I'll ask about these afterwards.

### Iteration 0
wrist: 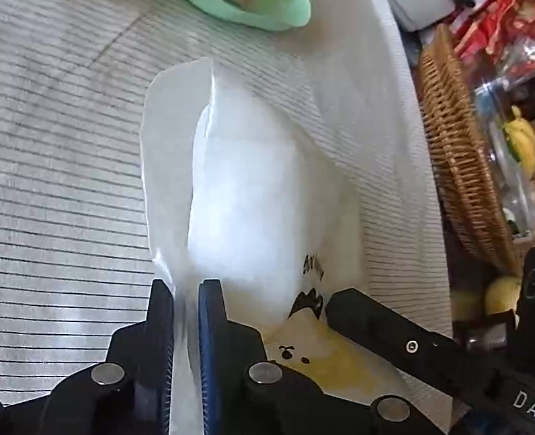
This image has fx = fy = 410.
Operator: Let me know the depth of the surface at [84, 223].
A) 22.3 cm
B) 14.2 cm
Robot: B) 14.2 cm
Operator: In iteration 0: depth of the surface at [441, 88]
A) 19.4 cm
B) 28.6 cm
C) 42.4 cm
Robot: C) 42.4 cm

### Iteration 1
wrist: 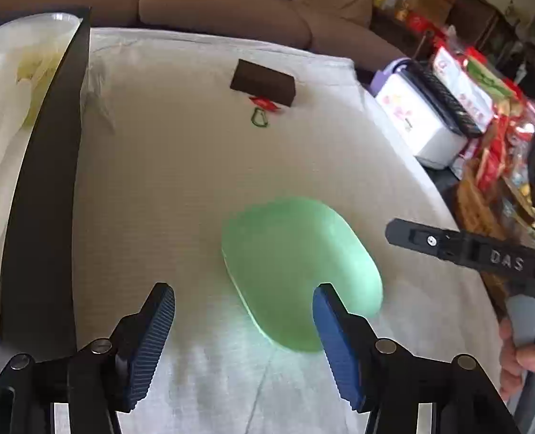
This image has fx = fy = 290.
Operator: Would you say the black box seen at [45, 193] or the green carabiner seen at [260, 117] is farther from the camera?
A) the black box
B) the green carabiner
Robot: B) the green carabiner
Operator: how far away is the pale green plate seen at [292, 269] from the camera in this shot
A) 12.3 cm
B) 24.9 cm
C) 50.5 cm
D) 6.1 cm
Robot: B) 24.9 cm
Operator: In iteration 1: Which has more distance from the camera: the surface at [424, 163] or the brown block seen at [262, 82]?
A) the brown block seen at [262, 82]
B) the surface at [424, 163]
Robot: B) the surface at [424, 163]
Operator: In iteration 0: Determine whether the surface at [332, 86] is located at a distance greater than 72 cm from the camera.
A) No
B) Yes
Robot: A) No
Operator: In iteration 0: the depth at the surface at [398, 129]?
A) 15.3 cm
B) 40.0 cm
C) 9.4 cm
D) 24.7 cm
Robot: B) 40.0 cm
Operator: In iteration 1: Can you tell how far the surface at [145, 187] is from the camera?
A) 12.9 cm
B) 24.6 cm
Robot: B) 24.6 cm
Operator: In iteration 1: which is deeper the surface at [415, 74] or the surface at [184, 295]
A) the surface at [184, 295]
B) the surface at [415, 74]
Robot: B) the surface at [415, 74]
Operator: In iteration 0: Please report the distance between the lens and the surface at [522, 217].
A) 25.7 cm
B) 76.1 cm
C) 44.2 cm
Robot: C) 44.2 cm
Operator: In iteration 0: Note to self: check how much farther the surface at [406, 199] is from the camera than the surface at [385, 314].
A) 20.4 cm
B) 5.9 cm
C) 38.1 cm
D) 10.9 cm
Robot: A) 20.4 cm
